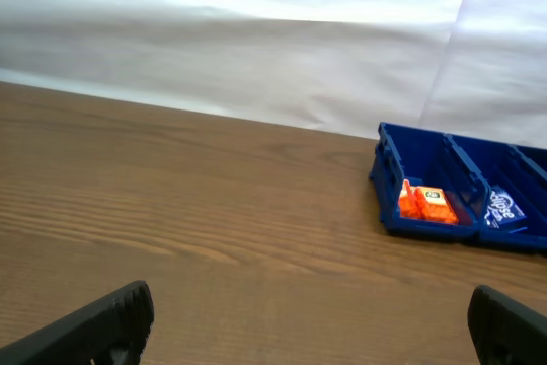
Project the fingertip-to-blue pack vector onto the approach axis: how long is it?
~10.8 inches.
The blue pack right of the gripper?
Yep.
